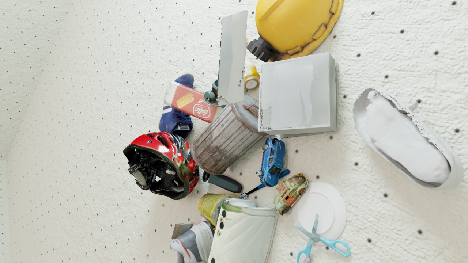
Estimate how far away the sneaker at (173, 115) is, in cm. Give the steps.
Edges: (190, 73), (172, 134)
Physical span parallel to the image plane ≈ 20.6 cm
Apparent span = √((190 − 172)² + (134 − 73)²) = 64 px
Focal length ≈ 340 px
Depth = focal length × physical span ÷ apparent span = 340 × 20.6 ÷ 64 = 109.4 cm
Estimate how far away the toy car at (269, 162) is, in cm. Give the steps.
Edges: (276, 138), (267, 186)
Physical span parallel to the image plane ≈ 11.7 cm
Apparent span = √((276 − 267)² + (186 − 138)²) = 49 px
Depth = focal length × physical span ÷ apparent span = 340 × 11.7 ÷ 49 = 81.2 cm
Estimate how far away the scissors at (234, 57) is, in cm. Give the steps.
Edges: (234, 34), (232, 79)
Physical span parallel to the image plane ≈ 13.3 cm
Apparent span = √((234 − 232)² + (79 − 34)²) = 45 px
Depth = focal length × physical span ÷ apparent span = 340 × 13.3 ÷ 45 = 100.5 cm
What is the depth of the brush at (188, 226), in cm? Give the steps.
Edges: (172, 232), (214, 227)
Physical span parallel to the image plane ≈ 11.2 cm
Apparent span = √((214 − 172)² + (232 − 227)²) = 42 px
Depth = focal length × physical span ÷ apparent span = 340 × 11.2 ÷ 42 = 90.7 cm
